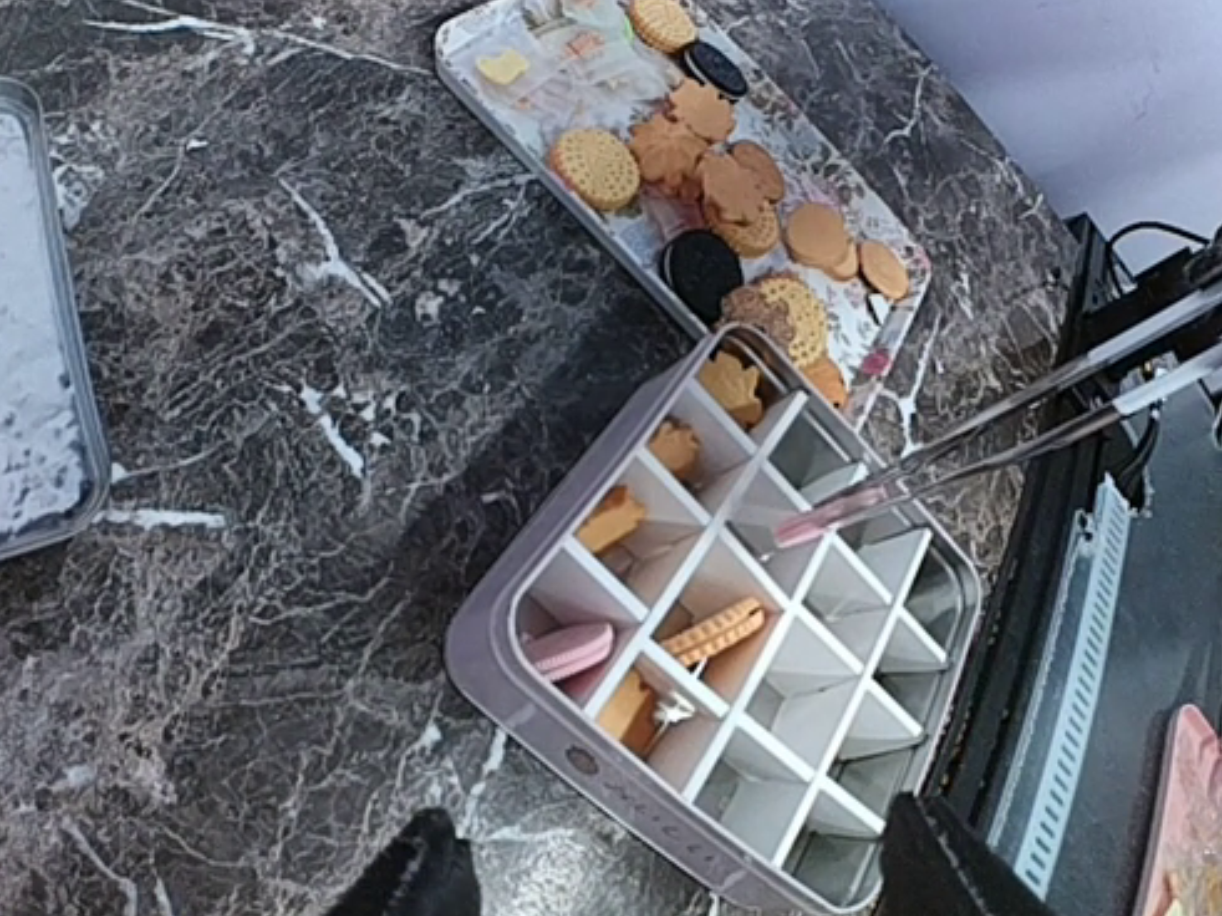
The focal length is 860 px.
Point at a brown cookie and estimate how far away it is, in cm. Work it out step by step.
Pixel: (703, 113)
Edges: (674, 88), (730, 130)
Size in pixels = √((730 - 674)² + (130 - 88)²) = 70 px
True size ≈ 4.0 cm
Distance from the camera = focal length · true size / size in pixels = 860 · 4.0 / 70 = 49.1 cm
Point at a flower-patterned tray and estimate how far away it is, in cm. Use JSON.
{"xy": [869, 327], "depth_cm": 50.3}
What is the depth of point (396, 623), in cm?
28.1
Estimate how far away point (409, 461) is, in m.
0.309
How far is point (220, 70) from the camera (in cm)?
32.2
